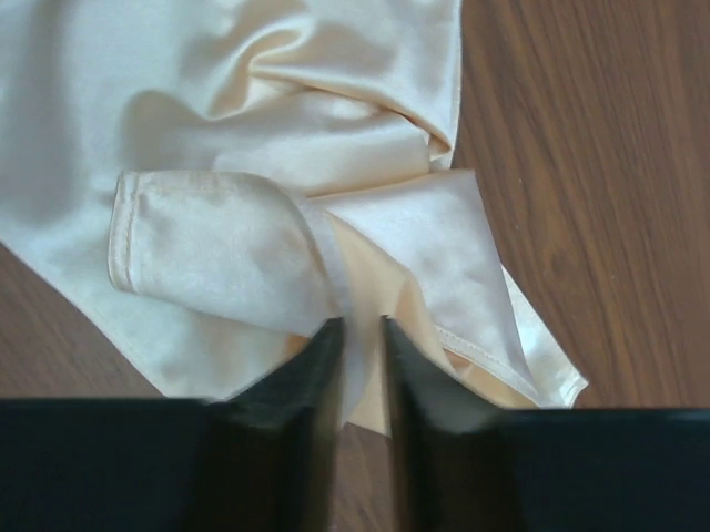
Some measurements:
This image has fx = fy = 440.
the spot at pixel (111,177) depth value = 17.3 cm
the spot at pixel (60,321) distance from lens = 19.4 cm
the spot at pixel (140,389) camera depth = 20.9 cm
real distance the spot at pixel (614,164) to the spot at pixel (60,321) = 30.6 cm
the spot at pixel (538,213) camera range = 25.1 cm
